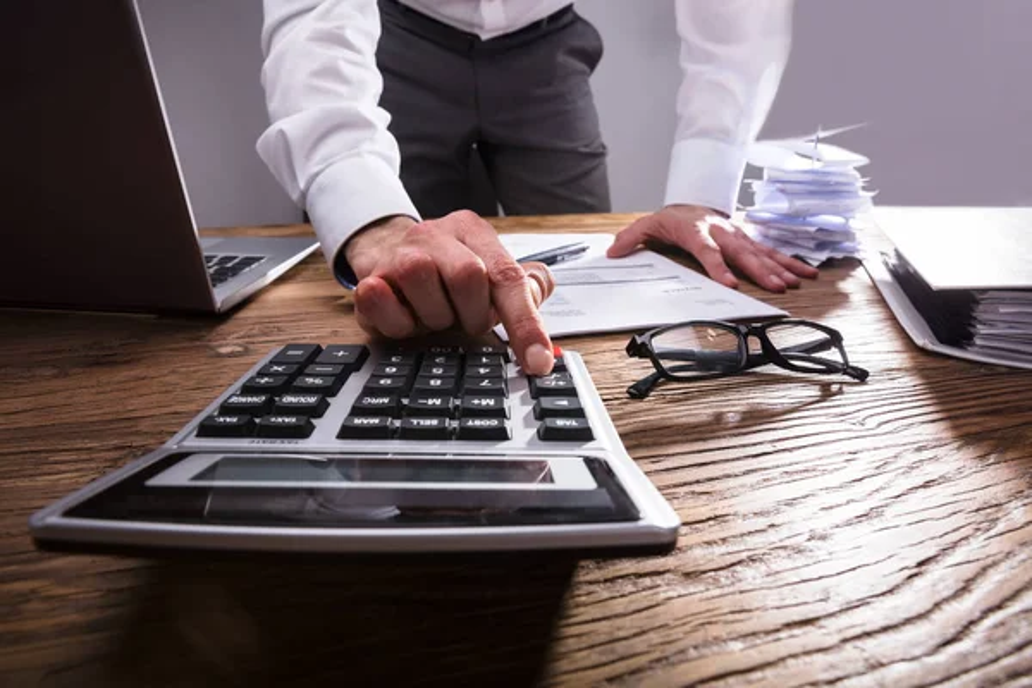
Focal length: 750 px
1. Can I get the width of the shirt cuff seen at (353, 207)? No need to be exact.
Approximately 9 centimetres.
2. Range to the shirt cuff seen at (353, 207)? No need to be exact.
Approximately 58 centimetres.
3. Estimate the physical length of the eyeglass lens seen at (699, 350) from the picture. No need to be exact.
Approximately 5 centimetres.
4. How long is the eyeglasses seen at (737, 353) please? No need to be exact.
Approximately 13 centimetres.
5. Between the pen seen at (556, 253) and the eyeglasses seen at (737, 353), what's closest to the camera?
The eyeglasses.
